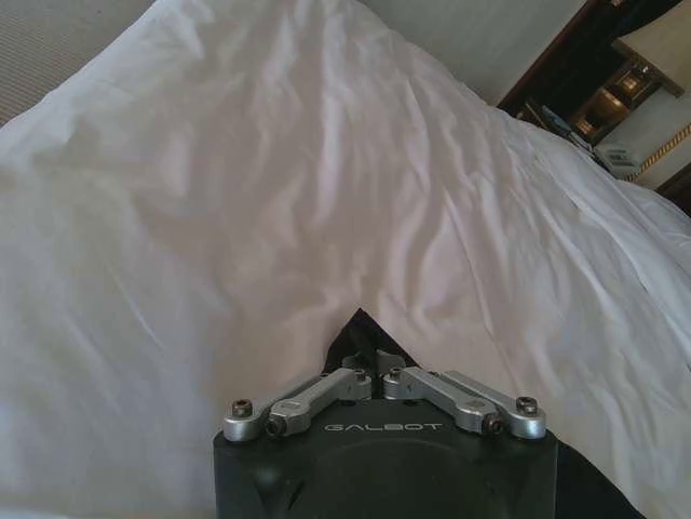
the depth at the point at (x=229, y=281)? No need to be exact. 32 centimetres
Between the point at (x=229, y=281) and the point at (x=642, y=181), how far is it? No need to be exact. 246 centimetres
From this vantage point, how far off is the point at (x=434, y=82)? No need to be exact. 115 centimetres
